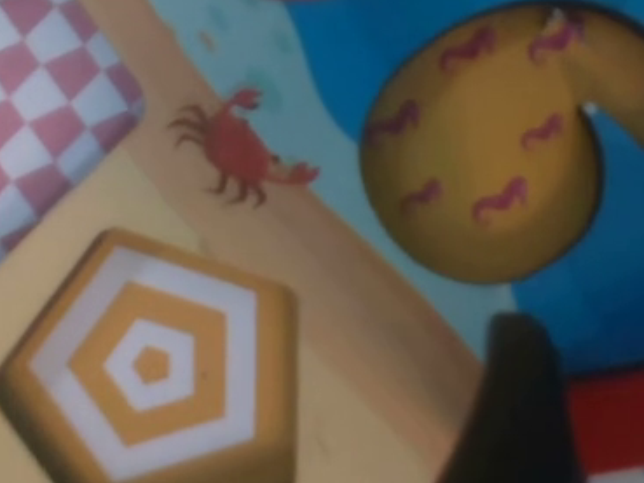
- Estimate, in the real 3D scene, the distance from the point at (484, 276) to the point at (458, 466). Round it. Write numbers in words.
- five centimetres
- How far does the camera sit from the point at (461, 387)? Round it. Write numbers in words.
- thirteen centimetres
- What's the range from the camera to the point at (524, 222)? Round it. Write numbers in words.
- thirteen centimetres
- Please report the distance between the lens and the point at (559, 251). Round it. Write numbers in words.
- thirteen centimetres
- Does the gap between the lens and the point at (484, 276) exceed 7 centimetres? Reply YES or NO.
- YES
